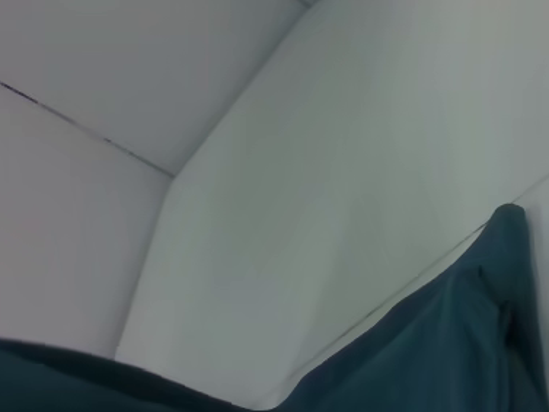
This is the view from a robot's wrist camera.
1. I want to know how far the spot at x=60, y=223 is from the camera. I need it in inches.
48.8 inches
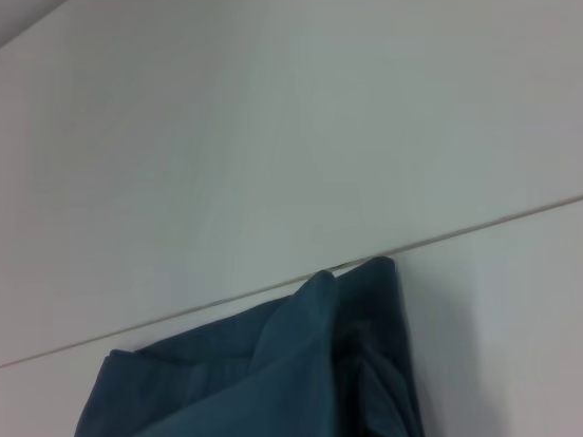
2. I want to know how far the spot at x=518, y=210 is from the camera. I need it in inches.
14.9 inches
